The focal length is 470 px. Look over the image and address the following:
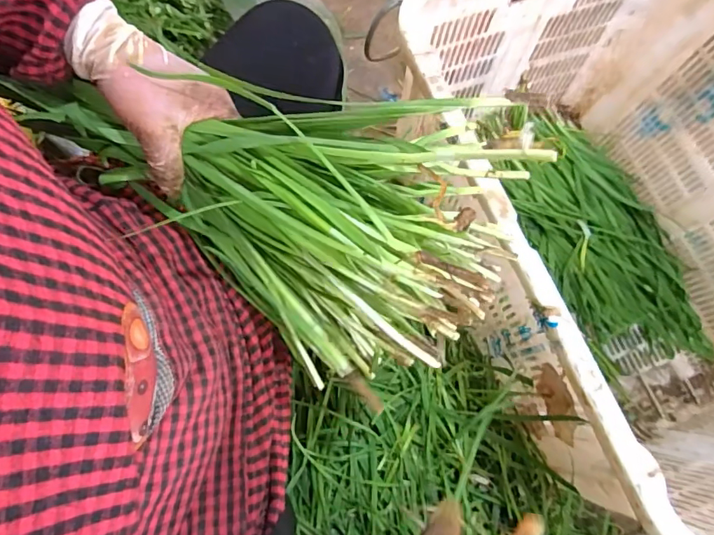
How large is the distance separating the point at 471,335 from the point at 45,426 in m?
0.633

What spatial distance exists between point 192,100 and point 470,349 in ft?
1.849

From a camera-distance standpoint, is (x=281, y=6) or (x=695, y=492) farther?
(x=695, y=492)

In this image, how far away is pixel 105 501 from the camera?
7.71 inches

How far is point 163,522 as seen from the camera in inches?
11.60

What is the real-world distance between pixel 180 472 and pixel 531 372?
0.425 m

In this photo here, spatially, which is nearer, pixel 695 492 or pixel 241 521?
pixel 241 521

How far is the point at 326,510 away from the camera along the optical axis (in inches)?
24.05

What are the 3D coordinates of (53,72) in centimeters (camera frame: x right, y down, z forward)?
(-20.6, -13.2, 30.8)

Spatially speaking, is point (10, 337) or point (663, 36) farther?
point (663, 36)

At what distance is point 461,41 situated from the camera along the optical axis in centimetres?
68.7

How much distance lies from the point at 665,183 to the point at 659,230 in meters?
0.080

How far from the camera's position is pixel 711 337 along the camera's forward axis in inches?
32.35

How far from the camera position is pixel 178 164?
0.335 meters

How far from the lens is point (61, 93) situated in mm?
331

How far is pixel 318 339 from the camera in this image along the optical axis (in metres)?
0.428

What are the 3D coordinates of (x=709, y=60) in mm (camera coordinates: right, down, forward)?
(498, -294, 704)

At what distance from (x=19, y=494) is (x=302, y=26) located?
1.515ft

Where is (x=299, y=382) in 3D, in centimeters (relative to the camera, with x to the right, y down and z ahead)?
(-8.2, 16.2, 66.1)

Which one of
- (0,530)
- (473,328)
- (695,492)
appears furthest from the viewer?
(473,328)

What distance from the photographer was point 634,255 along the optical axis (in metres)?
0.823

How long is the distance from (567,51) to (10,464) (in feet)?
2.938

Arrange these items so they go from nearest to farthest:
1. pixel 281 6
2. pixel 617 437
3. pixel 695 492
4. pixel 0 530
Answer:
pixel 0 530, pixel 617 437, pixel 281 6, pixel 695 492
